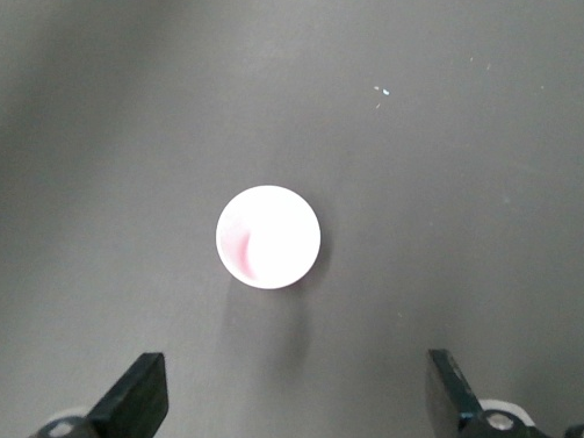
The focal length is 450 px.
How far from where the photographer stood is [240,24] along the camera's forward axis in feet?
1.54

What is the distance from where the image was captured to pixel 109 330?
37.9cm

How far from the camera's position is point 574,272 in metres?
0.42

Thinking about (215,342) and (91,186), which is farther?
(91,186)

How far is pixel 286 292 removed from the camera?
0.40m

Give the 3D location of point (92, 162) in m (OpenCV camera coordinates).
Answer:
(-0.179, -0.052, 0.418)

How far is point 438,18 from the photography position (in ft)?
1.61

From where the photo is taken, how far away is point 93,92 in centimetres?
43.7

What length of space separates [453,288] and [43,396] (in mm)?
352

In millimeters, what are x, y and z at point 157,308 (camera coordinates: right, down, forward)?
(-112, 75, 387)

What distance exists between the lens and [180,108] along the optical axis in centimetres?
43.8

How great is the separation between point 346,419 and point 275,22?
39.2cm

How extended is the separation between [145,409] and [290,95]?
0.36 m

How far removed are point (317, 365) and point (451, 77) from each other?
1.071ft

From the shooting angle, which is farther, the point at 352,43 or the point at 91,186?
the point at 352,43

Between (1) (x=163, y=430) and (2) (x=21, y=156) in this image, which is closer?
(1) (x=163, y=430)

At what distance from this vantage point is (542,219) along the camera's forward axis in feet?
1.42

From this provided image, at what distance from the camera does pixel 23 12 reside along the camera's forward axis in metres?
0.46

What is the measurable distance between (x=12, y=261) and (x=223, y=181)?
0.608 feet

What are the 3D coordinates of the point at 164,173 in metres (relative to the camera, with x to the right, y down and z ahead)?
(-0.116, -0.042, 0.419)

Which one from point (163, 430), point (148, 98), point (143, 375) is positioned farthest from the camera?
point (148, 98)

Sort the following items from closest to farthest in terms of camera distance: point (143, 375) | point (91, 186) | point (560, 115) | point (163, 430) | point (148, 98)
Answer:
point (143, 375), point (163, 430), point (91, 186), point (148, 98), point (560, 115)
